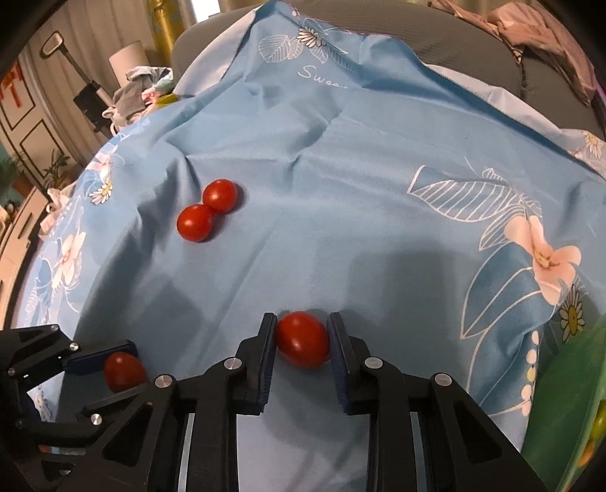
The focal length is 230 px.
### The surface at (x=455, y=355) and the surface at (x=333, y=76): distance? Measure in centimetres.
42.3 centimetres

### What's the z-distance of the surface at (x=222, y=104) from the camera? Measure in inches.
11.3 inches

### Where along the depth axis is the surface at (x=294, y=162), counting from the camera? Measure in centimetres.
15.7 centimetres

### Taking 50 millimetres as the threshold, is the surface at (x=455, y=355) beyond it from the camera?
Yes

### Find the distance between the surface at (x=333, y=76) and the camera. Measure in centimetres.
30.8 centimetres

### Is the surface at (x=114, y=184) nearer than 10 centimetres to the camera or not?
No

